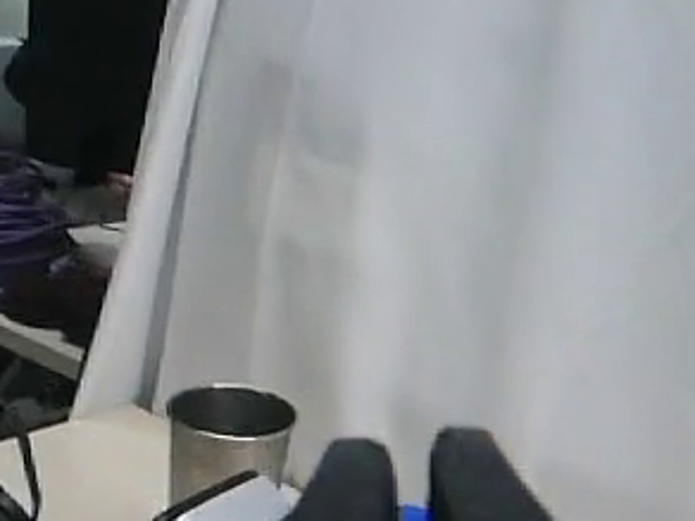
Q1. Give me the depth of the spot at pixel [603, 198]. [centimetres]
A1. 80.4

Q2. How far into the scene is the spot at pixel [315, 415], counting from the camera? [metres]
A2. 1.014

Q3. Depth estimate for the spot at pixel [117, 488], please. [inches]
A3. 37.2

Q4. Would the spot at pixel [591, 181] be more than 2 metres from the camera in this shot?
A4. nope

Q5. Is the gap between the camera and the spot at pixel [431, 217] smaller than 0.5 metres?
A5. nope

